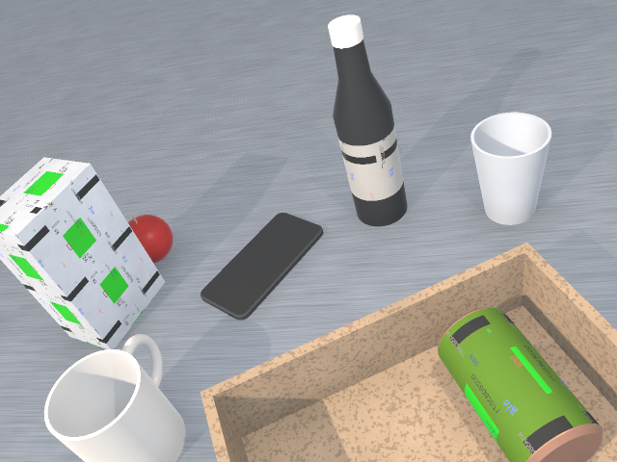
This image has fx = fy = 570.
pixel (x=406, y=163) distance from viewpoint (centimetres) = 72
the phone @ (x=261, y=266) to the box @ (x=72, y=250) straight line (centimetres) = 20
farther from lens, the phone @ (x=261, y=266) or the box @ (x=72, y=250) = phone
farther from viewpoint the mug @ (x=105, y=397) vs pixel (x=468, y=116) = pixel (x=468, y=116)
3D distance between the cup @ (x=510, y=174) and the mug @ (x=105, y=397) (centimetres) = 43
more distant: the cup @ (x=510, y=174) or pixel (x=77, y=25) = pixel (x=77, y=25)
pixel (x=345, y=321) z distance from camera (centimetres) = 56
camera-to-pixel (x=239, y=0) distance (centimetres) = 125
